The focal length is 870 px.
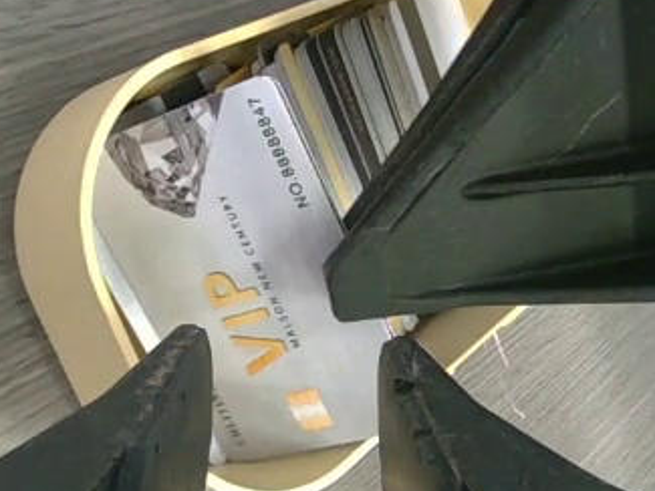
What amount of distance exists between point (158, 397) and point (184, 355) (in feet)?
0.07

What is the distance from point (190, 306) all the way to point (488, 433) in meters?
0.11

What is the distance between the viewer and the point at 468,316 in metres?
0.25

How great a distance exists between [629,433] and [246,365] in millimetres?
233

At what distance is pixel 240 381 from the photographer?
0.20 m

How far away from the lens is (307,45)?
0.739ft

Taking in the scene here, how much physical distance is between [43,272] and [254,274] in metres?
0.04

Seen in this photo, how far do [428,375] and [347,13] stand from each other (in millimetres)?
137

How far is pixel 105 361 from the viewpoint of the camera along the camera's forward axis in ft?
0.57

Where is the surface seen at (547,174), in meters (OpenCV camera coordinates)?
(0.040, -0.013, 0.159)

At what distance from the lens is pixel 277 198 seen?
0.18 metres

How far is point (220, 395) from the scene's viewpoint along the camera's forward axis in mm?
199

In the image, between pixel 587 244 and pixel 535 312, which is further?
pixel 535 312

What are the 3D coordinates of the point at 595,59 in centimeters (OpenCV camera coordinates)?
(4.6, -3.2, 15.2)

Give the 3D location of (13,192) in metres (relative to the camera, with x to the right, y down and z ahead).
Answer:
(-0.072, -0.012, 0.196)

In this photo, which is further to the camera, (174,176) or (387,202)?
(174,176)

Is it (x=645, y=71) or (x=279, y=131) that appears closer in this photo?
(x=645, y=71)

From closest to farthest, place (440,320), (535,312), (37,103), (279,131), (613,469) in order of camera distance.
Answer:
(279,131)
(37,103)
(440,320)
(535,312)
(613,469)

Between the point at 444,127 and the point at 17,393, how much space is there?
4.42 inches

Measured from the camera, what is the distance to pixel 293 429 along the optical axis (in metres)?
0.20

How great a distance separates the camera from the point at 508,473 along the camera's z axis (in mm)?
84

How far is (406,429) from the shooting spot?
10.2cm

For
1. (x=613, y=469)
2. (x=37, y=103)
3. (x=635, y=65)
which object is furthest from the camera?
(x=613, y=469)
